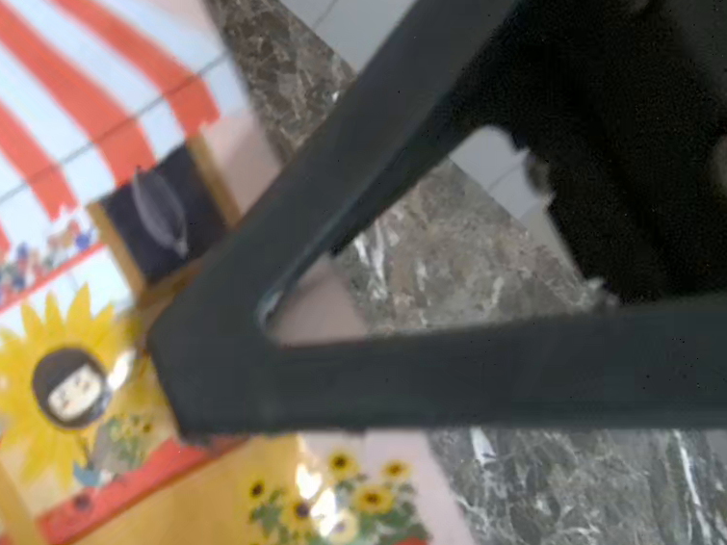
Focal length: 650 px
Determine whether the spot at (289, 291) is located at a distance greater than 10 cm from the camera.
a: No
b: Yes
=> a
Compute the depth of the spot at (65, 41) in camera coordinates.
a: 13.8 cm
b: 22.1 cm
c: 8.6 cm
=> c
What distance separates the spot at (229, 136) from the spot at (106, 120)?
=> 1.7 cm.
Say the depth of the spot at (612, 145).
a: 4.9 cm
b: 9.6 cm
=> b
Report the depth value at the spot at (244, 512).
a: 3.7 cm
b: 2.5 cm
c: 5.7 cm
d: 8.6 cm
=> d
